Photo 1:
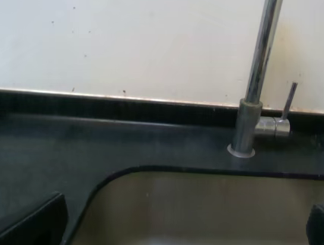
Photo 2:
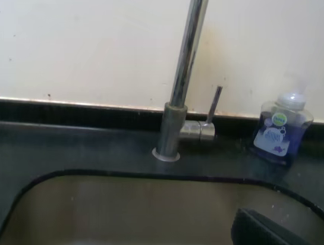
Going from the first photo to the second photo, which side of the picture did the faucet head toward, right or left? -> left
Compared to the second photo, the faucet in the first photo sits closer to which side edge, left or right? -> right
